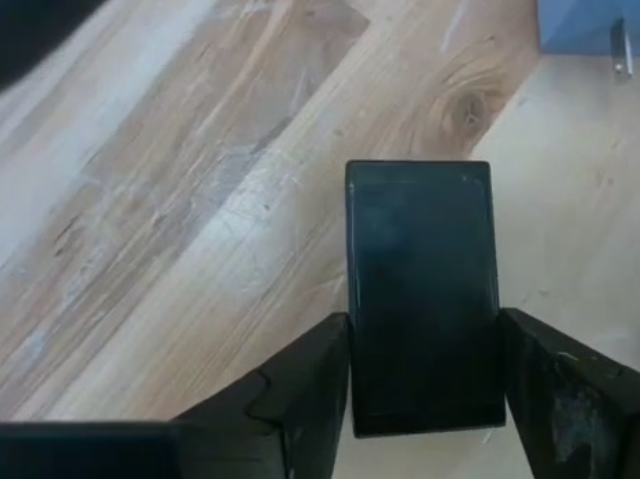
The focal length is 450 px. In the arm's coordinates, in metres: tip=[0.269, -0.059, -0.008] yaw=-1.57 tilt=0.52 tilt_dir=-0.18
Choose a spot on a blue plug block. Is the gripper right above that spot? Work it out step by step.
Blue plug block: at (633, 21)
Spot straight below the gripper: (428, 331)
Offset right in the image ≈ 0.052 m
Offset up in the image ≈ 0.078 m
Image right, in the arm's axes = (cos(yaw), sin(yaw)) = (cos(-1.57), sin(-1.57)) = (0.001, -1.000)
Image up, in the arm's axes = (-sin(yaw), cos(yaw)) = (1.000, 0.001)
Move = offset right × image right + offset up × image up = 0.052 × (0.001, -1.000) + 0.078 × (1.000, 0.001) = (0.078, -0.052) m
New position = tip + move = (0.269, -0.059) + (0.078, -0.052) = (0.347, -0.111) m
Length of the move = √(0.078² + (-0.052)²) = 0.094 m
Lined up (within 0.02 m)? 0.094 ≥ 0.02, so no
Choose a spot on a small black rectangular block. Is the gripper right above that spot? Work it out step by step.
Small black rectangular block: at (423, 263)
Spot straight below the gripper: (428, 331)
Offset right in the image ≈ -0.003 m
Offset up in the image ≈ 0.015 m
Image right, in the arm's axes = (cos(yaw), sin(yaw)) = (cos(-1.57), sin(-1.57)) = (0.001, -1.000)
Image up, in the arm's axes = (-sin(yaw), cos(yaw)) = (1.000, 0.001)
Move = offset right × image right + offset up × image up = -0.003 × (0.001, -1.000) + 0.015 × (1.000, 0.001) = (0.015, 0.003) m
New position = tip + move = (0.269, -0.059) + (0.015, 0.003) = (0.284, -0.056) m
Length of the move = √(0.015² + 0.003²) = 0.015 m
Lined up (within 0.02 m)? 0.015 < 0.02, so yes
